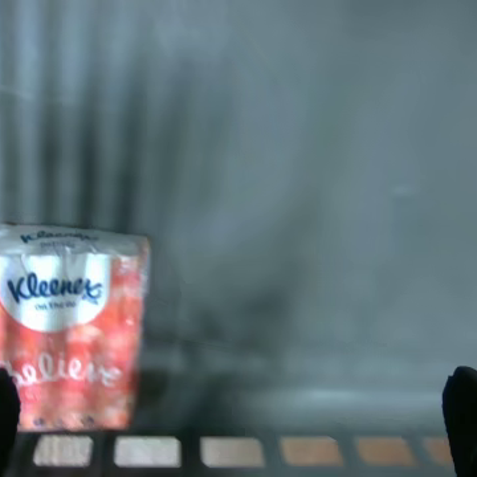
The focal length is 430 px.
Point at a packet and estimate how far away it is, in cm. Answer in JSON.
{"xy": [62, 276], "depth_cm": 13.9}
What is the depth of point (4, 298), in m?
0.136
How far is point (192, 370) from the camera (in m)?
0.193
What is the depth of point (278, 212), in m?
0.167
